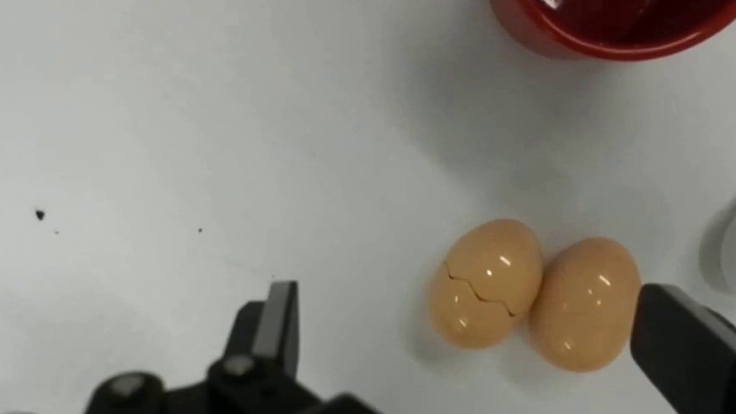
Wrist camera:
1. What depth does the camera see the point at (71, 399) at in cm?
35.5 centimeters
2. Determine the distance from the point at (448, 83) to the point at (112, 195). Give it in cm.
18.4 centimeters
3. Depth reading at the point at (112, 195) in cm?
32.7 centimeters
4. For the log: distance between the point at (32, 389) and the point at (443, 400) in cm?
24.2 centimeters
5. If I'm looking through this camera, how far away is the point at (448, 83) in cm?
29.8 centimeters
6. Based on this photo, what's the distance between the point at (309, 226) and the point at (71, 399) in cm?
18.2 centimeters
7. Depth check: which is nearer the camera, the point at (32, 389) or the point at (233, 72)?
the point at (233, 72)
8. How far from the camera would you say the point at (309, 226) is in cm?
31.7 centimeters
